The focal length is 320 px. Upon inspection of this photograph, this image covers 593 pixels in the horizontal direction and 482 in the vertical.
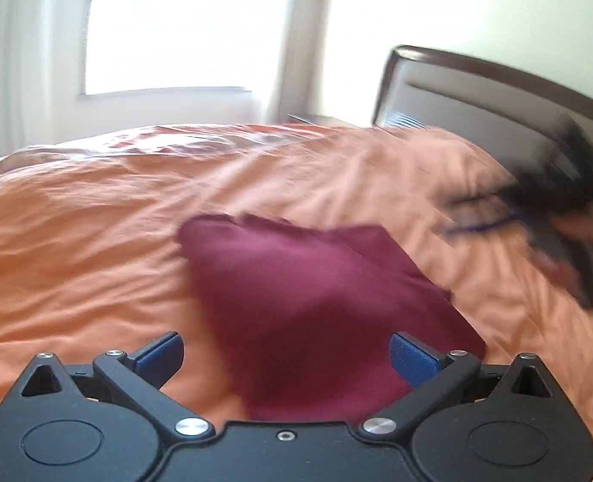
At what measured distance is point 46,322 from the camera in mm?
221

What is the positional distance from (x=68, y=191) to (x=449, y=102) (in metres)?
1.559

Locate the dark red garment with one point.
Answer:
[304,296]

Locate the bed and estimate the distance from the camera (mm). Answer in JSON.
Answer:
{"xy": [69, 241], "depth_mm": 300}

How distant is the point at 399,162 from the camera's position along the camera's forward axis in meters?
0.694

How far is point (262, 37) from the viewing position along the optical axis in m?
2.386

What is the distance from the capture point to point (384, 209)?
522 mm

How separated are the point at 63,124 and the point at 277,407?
2512 millimetres

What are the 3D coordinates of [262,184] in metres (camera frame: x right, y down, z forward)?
(-0.056, -0.094, 0.526)

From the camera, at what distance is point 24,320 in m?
0.215

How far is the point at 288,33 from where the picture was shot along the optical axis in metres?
2.193

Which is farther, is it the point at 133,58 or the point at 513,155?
the point at 133,58

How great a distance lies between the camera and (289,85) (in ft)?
8.040

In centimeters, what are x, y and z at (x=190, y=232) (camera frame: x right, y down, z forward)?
(-10.7, -0.9, 30.9)

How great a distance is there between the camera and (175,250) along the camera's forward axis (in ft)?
1.115

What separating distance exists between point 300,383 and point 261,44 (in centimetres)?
270.1

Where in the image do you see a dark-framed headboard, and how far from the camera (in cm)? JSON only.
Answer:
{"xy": [475, 87], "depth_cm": 119.9}

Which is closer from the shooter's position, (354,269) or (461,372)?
(461,372)

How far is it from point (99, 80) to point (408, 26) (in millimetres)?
2223

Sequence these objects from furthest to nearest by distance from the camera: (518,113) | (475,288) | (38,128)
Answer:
1. (38,128)
2. (518,113)
3. (475,288)

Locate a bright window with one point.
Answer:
(189, 27)
